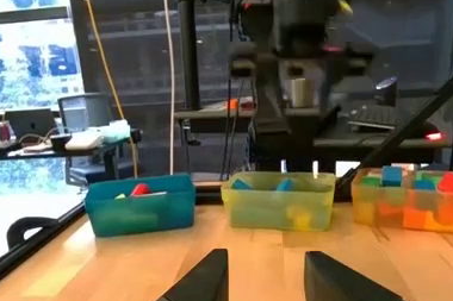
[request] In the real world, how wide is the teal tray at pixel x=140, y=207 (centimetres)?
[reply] Roughly 17.8 centimetres.
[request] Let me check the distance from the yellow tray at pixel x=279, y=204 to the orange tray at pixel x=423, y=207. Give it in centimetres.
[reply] I'd say 21.8 centimetres.
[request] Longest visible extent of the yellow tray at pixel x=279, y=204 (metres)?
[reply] My estimate is 0.180 metres.
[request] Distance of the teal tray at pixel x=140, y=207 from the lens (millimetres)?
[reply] Its depth is about 638 millimetres.
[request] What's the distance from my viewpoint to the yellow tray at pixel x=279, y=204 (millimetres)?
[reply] The camera is 622 millimetres from the yellow tray at pixel x=279, y=204.
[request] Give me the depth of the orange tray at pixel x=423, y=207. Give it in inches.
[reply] I'd say 23.1 inches.
